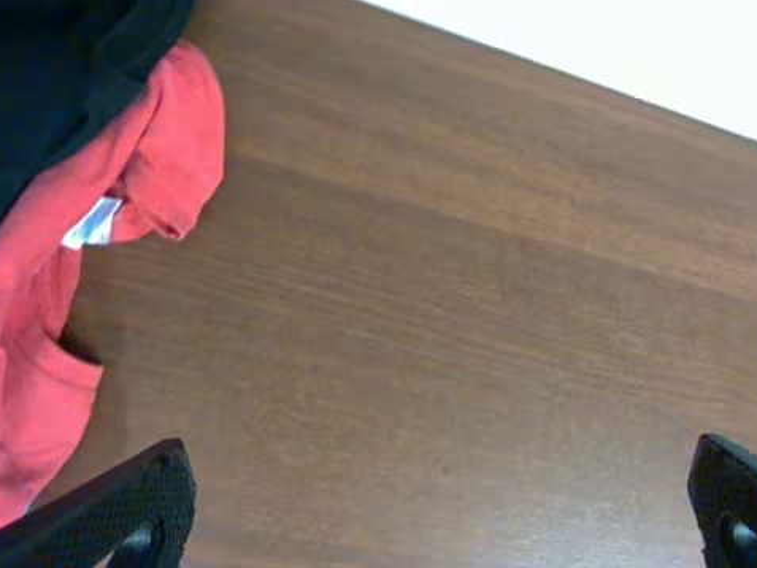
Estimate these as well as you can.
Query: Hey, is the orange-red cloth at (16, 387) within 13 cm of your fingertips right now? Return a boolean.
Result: false
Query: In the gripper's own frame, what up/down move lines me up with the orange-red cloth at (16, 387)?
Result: down by 9.5 cm
